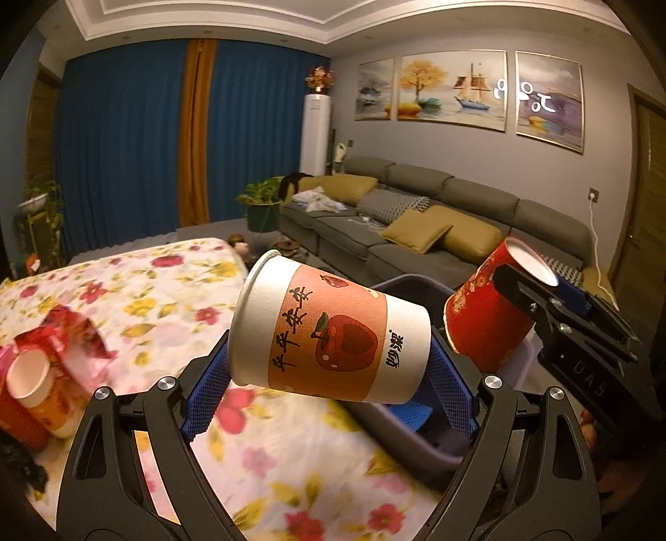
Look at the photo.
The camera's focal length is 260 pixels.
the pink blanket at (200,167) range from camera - pink blanket not visible
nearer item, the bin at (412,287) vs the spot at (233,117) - the bin at (412,287)
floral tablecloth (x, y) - (175,300)
